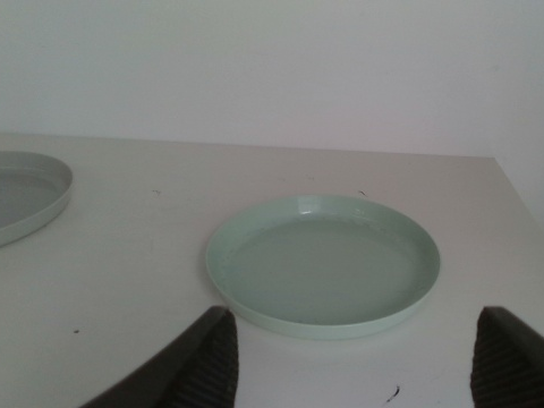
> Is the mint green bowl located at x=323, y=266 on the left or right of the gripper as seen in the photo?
left
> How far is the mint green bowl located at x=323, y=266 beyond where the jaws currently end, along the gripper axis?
11.0 inches
